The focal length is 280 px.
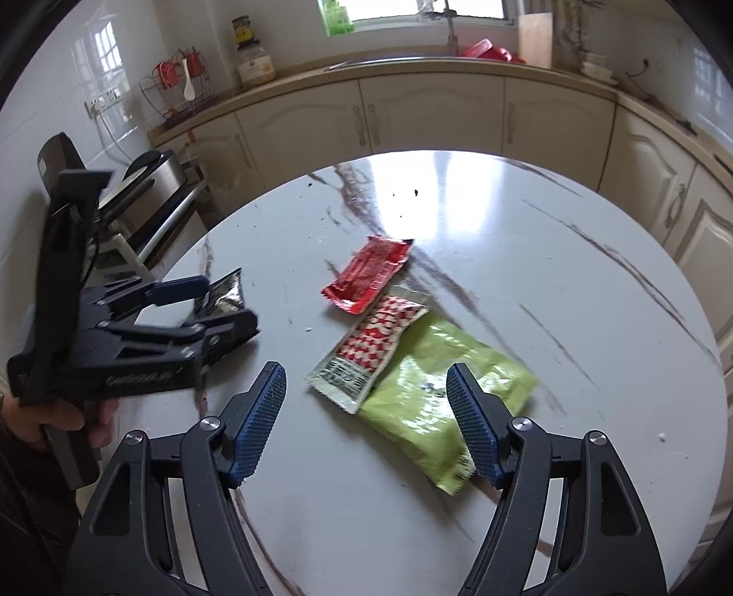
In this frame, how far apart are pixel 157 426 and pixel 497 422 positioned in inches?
8.06

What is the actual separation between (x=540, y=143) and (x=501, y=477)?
0.95 meters

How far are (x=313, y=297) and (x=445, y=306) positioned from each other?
0.09m

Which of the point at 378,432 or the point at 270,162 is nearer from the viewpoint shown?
the point at 378,432

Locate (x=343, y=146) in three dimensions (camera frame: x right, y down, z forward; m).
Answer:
(-0.058, -0.461, 0.784)

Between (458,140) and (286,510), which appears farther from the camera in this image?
(458,140)

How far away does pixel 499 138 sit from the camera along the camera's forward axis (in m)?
0.69

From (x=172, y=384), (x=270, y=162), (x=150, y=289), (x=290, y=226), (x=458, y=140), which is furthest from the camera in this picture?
(x=270, y=162)

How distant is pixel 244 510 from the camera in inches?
4.35

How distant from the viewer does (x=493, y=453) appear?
6.8 cm

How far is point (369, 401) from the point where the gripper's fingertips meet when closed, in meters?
0.02

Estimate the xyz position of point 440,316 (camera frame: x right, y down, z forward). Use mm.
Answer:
(47, 11, 168)

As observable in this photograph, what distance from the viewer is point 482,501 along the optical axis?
10.0 cm

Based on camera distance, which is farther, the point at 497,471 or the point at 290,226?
the point at 290,226

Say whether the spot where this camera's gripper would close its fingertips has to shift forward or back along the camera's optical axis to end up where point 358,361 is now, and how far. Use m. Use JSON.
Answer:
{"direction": "forward", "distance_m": 0.025}

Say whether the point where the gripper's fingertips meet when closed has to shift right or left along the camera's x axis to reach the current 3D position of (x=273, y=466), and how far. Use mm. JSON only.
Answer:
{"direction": "left", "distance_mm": 48}

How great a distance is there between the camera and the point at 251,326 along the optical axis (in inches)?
6.92

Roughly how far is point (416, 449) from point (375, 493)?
31 mm

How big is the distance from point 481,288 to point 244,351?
16.3cm

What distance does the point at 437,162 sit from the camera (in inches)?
11.62

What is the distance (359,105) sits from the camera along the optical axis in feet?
2.23

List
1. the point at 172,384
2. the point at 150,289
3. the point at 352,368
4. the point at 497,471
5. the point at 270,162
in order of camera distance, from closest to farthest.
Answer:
the point at 497,471, the point at 172,384, the point at 352,368, the point at 150,289, the point at 270,162

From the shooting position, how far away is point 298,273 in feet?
0.70

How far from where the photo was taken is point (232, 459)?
6.6cm

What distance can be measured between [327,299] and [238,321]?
61 millimetres

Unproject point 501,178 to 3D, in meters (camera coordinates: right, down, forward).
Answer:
(0.148, -0.127, 0.260)

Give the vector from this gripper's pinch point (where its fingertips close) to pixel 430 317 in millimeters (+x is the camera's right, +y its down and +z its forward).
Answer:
(39, -25, 37)
